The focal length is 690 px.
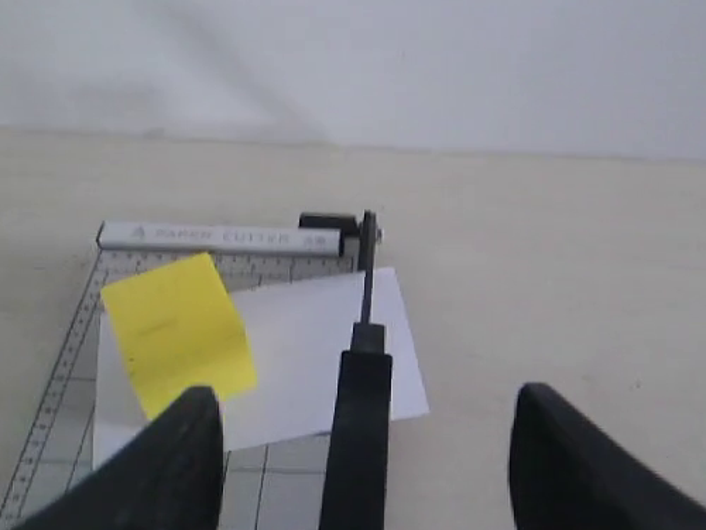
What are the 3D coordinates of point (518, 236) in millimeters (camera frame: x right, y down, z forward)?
(130, -22, 542)

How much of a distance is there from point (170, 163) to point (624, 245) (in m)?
0.382

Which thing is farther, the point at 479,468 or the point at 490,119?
the point at 490,119

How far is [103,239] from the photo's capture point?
0.487 m

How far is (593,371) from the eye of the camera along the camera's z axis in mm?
461

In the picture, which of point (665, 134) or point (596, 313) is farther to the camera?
point (665, 134)

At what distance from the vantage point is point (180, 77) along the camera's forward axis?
568 mm

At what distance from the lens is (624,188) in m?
0.575

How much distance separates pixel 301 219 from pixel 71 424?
20.1 centimetres

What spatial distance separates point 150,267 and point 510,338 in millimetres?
251

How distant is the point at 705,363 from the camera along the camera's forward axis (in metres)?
0.463

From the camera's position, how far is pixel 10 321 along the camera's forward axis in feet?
1.636

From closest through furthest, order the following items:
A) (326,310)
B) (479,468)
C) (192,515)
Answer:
(192,515), (479,468), (326,310)

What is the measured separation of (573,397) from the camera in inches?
17.66

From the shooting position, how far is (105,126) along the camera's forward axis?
62.0 cm

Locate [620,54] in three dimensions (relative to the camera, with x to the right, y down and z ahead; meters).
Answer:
(0.199, -0.156, 0.511)

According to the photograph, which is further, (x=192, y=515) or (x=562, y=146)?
(x=562, y=146)

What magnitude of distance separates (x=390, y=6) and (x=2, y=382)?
368 millimetres

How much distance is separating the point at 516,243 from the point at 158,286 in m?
0.278

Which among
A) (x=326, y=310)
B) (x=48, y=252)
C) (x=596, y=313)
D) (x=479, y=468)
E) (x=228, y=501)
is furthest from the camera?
(x=48, y=252)

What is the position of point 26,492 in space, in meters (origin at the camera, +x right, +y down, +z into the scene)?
(-0.172, 0.120, 0.379)

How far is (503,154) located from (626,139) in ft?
0.330

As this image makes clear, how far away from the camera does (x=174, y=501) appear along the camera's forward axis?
0.305ft
